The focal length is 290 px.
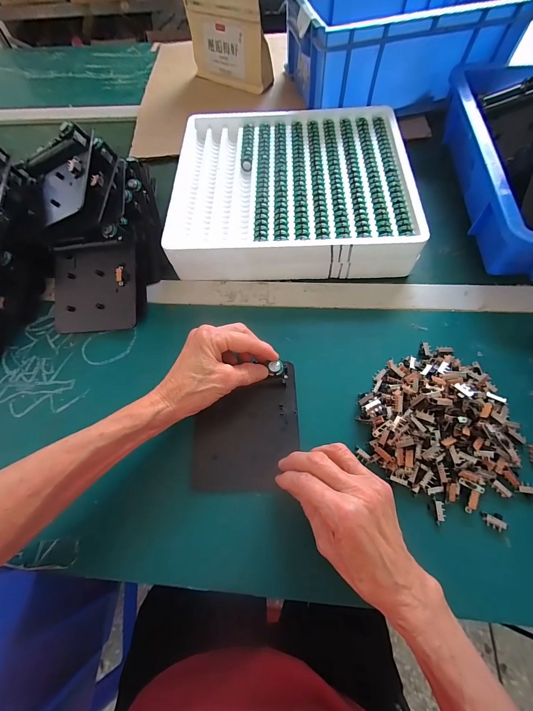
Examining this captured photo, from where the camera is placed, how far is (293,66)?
58.0 cm

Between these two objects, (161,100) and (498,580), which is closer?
(498,580)

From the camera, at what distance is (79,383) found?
345mm

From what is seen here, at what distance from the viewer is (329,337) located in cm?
35.5

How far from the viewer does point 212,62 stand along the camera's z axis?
0.588m

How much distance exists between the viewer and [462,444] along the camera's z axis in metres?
0.271

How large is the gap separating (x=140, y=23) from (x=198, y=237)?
198.1 cm

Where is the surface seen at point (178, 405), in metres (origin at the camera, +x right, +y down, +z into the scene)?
(-0.077, 0.044, 0.253)

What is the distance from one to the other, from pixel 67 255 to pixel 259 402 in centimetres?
31.7

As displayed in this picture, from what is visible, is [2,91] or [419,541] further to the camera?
[2,91]

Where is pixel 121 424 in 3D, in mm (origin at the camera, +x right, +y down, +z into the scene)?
(-121, 58, 240)

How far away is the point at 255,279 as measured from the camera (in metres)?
0.390

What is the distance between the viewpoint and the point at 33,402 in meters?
0.337

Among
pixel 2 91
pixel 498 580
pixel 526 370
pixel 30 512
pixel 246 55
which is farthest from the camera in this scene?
pixel 2 91

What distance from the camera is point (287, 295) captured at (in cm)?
37.6

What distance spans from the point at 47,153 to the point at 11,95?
1.764 feet

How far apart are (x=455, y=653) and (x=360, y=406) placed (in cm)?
18.9

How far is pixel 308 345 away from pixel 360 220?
16.9 cm

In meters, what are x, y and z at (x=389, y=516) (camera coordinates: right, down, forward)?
(0.099, 0.129, 0.231)

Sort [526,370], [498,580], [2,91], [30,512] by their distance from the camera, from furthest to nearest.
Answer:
[2,91], [526,370], [498,580], [30,512]

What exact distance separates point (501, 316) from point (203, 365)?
34.9 cm

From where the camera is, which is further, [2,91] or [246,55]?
[2,91]

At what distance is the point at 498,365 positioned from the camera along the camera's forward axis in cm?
31.9
